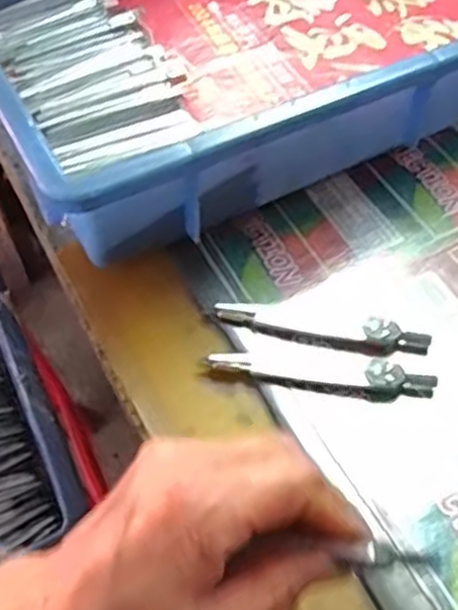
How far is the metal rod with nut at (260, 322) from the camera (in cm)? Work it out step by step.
Edges: (209, 317), (432, 339)
Real size ~ 11.3 cm
Size in pixels = sqrt((432 - 209)**2 + (339 - 317)**2) = 224 px
Focal length ~ 740 px
Distance = focal length * real size / size in pixels = 740 * 11.3 / 224 = 37.3 cm
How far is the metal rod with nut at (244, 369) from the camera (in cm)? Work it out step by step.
Edges: (203, 370), (438, 385)
Real size ~ 11.3 cm
Size in pixels = sqrt((438 - 203)**2 + (385 - 370)**2) = 235 px
Distance = focal length * real size / size in pixels = 740 * 11.3 / 235 = 35.6 cm
